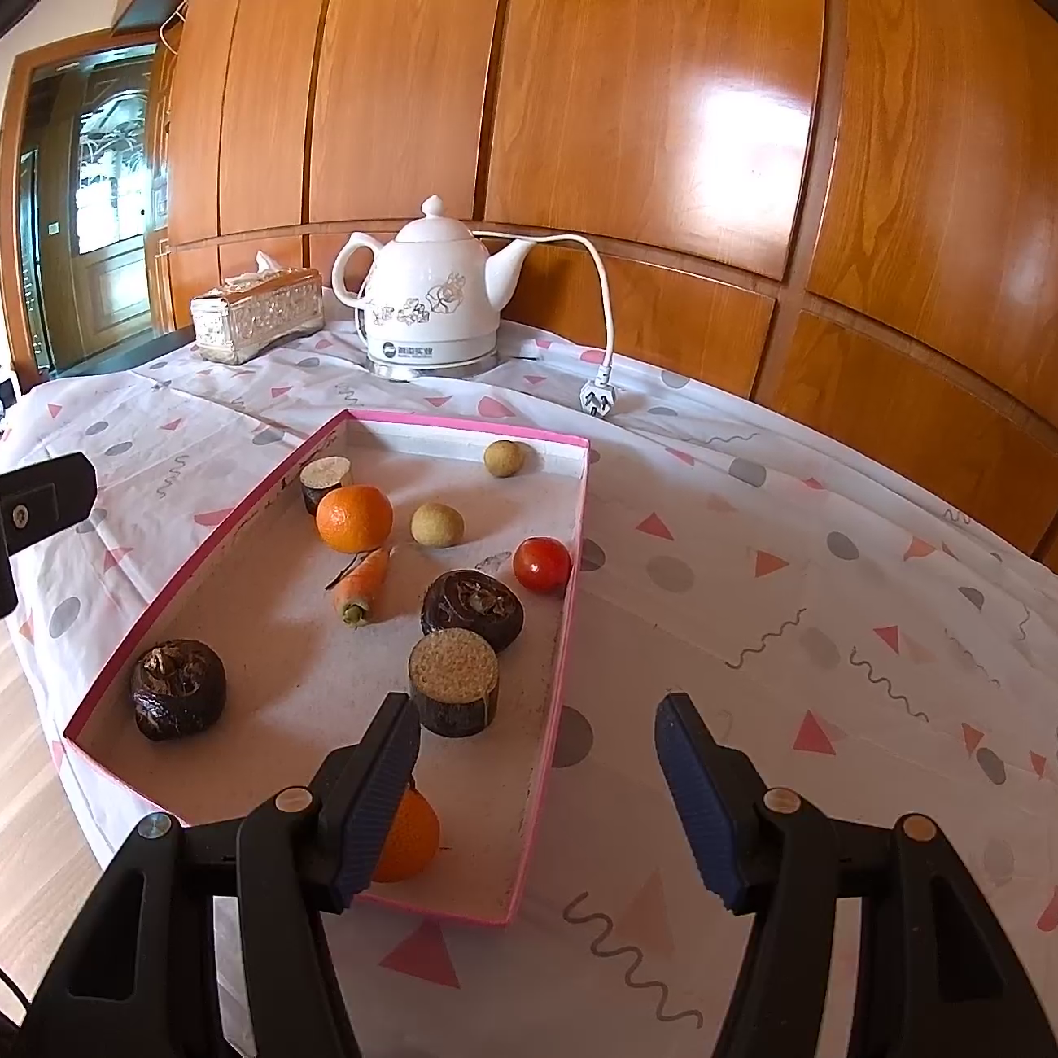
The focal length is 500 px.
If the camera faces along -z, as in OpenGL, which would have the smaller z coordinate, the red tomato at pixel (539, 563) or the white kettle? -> the white kettle
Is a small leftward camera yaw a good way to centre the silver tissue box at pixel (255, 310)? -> yes
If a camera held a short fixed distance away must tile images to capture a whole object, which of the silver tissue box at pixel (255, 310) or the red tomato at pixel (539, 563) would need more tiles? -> the silver tissue box
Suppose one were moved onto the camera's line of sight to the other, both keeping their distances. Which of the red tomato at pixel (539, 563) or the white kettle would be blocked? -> the white kettle
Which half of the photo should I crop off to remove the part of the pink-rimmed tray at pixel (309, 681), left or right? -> left
